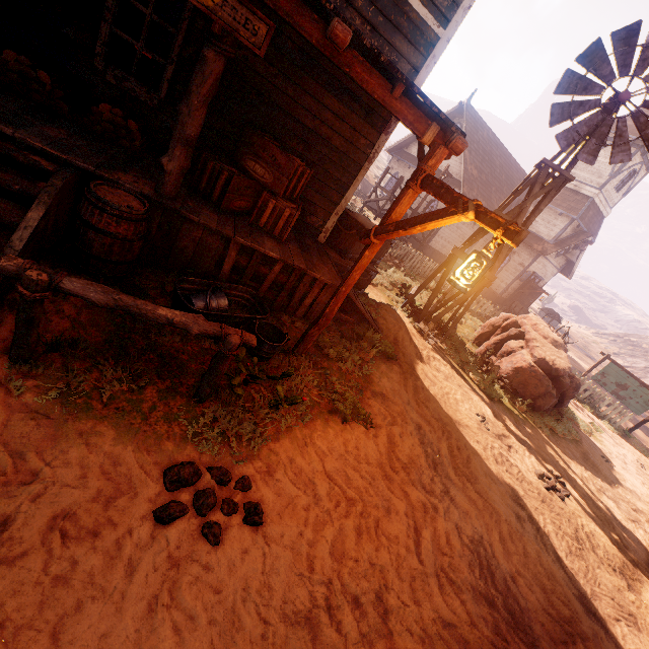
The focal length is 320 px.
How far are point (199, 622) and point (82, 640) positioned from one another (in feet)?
2.11

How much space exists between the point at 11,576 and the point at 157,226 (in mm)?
3856

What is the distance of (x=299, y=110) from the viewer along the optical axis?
18.4ft

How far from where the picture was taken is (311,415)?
423 cm

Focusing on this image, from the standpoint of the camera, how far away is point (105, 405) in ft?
9.39

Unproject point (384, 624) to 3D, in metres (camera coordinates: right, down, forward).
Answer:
(0.51, 2.55, 2.76)

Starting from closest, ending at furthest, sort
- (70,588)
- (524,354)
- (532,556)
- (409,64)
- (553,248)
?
1. (70,588)
2. (532,556)
3. (409,64)
4. (524,354)
5. (553,248)

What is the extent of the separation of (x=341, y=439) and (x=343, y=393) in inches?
34.0

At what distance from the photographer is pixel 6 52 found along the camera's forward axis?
4.10 metres

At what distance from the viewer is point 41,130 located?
3869 mm

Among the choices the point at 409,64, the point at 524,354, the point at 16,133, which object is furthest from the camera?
the point at 524,354

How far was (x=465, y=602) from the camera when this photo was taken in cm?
335

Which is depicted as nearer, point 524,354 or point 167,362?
point 167,362

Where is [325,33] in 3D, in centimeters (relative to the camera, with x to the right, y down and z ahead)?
(1, -313, 349)

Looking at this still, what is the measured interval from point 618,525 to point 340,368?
708 centimetres

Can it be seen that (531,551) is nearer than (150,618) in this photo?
No

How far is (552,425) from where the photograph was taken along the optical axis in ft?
31.0

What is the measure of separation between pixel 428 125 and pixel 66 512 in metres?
5.38

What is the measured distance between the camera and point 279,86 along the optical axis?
17.5 feet

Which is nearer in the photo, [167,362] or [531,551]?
[167,362]

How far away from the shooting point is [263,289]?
538 cm

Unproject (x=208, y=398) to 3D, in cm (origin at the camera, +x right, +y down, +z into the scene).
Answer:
(-126, 80, 352)

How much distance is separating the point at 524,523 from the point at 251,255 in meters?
5.93
